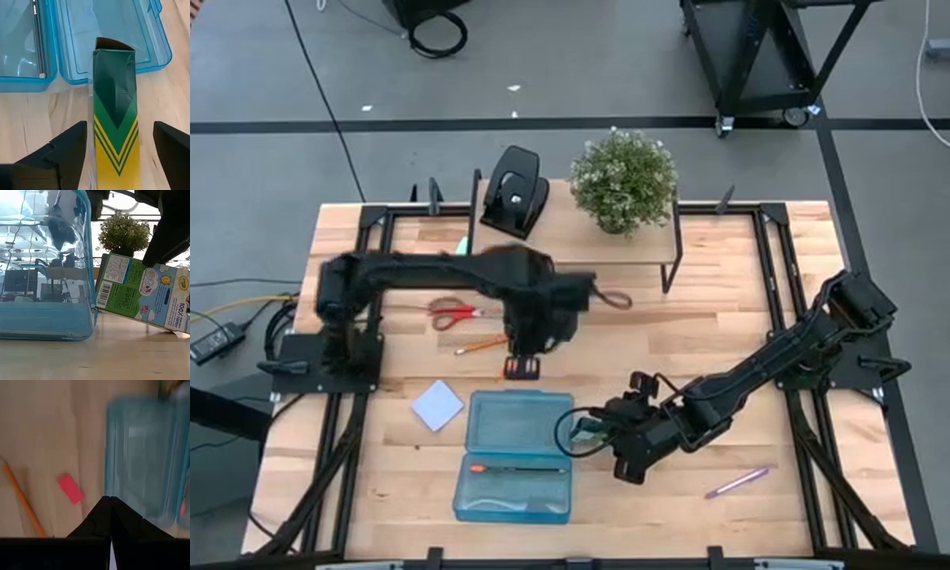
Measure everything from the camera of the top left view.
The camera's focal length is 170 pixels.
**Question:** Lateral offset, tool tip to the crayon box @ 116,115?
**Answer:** 5 mm to the left

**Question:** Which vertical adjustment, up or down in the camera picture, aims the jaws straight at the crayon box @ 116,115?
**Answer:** Up

